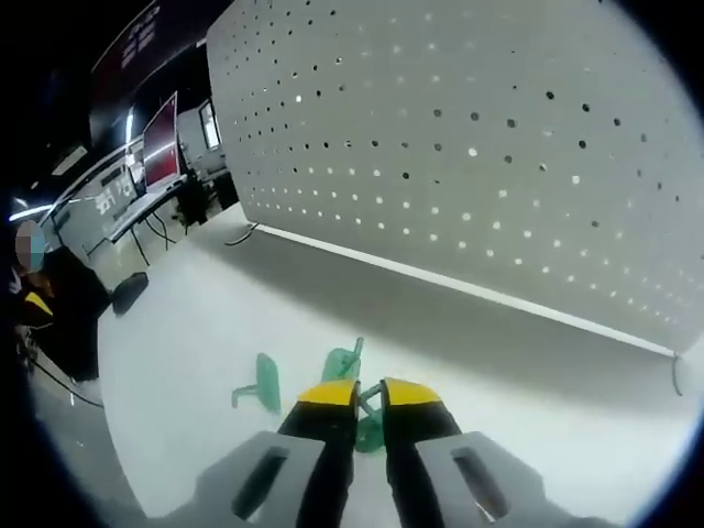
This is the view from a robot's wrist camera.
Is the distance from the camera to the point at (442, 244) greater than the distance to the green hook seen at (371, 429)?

yes

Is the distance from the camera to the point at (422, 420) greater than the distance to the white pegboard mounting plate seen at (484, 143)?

no

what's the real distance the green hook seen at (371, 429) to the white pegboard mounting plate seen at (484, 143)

19.4 cm

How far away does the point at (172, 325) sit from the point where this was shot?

20.5 cm

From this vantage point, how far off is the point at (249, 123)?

21.8 cm

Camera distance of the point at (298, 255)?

28.1 cm

